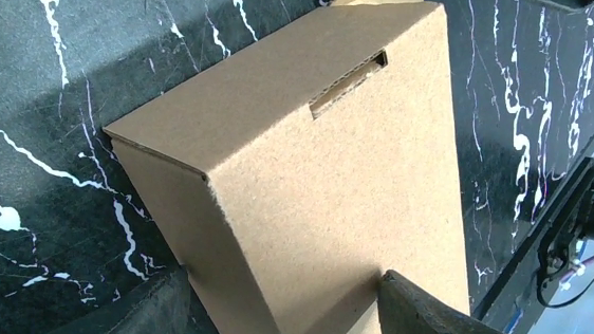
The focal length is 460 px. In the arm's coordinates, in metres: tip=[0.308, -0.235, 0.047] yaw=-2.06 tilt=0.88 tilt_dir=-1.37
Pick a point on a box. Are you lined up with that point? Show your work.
Box: at (285, 155)
Spot straight below the gripper: (281, 275)
Error right in the image ≈ -0.019 m
Error up in the image ≈ 0.046 m
Image right, in the arm's axes = (cos(yaw), sin(yaw)) = (cos(-2.06), sin(-2.06)) = (-0.470, -0.883)
Image up, in the arm's axes = (-sin(yaw), cos(yaw)) = (0.883, -0.470)
Move = error right × image right + error up × image up = -0.019 × (-0.470, -0.883) + 0.046 × (0.883, -0.470) = (0.050, -0.005) m
Goal = tip + move = (0.308, -0.235) + (0.050, -0.005) = (0.358, -0.240) m
Distance to move = √(0.050² + (-0.005)²) = 0.050 m
Lined up (within 0.02 m)? 0.050 ≥ 0.02, so no
